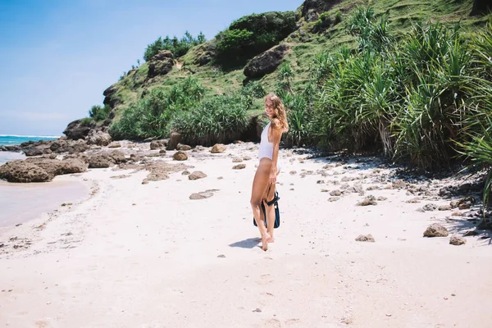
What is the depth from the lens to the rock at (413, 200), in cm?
589.5
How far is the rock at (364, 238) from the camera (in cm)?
439.1
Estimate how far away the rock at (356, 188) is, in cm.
693.9
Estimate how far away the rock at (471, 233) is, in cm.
410.9
